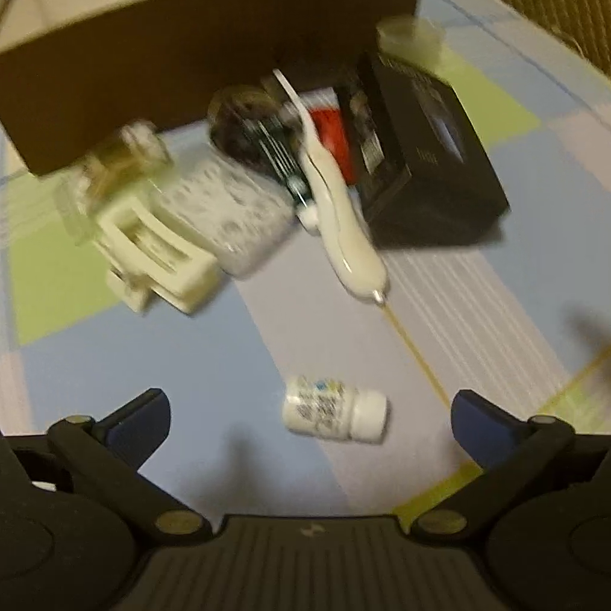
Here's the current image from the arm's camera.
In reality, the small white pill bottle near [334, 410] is 2.9 centimetres wide.
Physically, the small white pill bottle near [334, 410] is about 5.1 centimetres in length.
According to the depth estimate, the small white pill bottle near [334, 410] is 20.3 centimetres from the camera.
